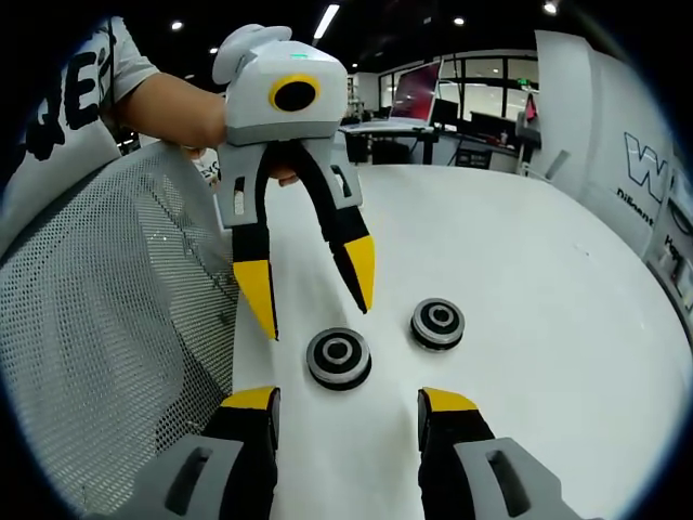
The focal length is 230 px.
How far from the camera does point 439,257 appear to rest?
0.251 meters

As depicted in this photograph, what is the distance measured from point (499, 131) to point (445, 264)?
304.5 centimetres

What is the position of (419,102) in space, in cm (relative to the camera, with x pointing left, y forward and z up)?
(-22.3, 54.8, 55.5)

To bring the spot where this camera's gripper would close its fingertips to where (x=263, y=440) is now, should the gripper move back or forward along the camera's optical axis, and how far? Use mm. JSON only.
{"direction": "back", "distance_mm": 65}

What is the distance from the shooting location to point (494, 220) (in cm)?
33.4

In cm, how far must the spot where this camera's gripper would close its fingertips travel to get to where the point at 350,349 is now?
2.4

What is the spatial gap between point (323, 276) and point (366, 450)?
16.3 centimetres

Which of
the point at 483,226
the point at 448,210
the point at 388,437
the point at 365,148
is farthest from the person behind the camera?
the point at 365,148

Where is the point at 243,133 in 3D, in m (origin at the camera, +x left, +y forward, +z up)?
(0.066, 0.110, 0.089)

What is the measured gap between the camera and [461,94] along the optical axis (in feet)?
9.021

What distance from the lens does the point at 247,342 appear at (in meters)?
0.169

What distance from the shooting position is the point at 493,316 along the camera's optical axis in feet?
0.598

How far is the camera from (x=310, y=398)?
136 millimetres

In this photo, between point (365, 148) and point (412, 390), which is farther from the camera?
point (365, 148)

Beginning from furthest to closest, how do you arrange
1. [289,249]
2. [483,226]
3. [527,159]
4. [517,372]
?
[527,159]
[483,226]
[289,249]
[517,372]

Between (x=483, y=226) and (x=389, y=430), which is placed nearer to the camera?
(x=389, y=430)

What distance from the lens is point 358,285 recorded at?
14.7 centimetres

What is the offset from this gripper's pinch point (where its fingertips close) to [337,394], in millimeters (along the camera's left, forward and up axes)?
(12, 13, -17)

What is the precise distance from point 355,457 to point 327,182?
0.572 ft

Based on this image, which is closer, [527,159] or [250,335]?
[250,335]

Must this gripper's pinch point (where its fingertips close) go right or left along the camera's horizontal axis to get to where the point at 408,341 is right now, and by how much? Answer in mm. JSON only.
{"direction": "right", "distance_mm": 42}

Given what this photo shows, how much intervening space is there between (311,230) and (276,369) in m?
0.198

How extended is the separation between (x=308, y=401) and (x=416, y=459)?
3.18 inches

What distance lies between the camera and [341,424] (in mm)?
123

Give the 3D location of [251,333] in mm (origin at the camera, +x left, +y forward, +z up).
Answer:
(83, 177, -48)

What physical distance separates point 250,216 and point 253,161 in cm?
3.9

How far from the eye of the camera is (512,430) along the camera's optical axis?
0.102 m
